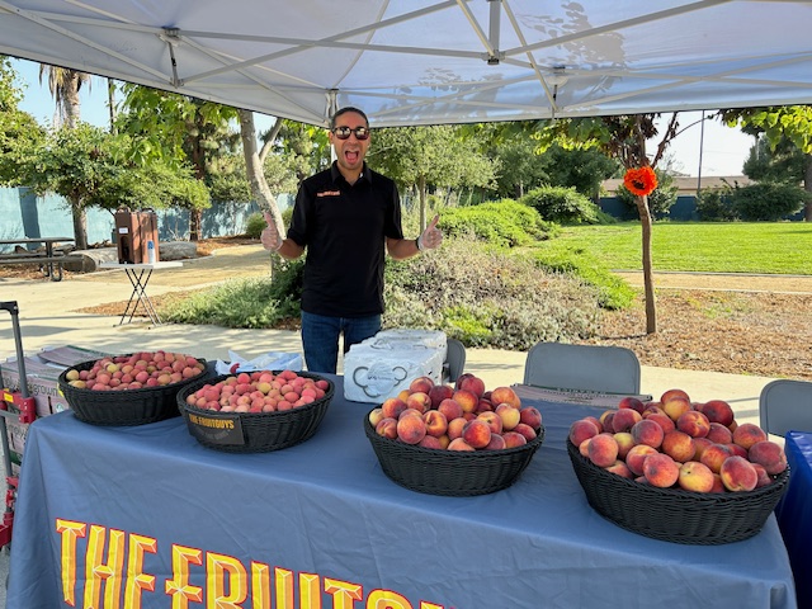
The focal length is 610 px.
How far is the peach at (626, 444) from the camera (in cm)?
138.3
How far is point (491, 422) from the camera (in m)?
1.536
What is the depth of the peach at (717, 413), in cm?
157.4
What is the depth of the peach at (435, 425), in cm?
151.4
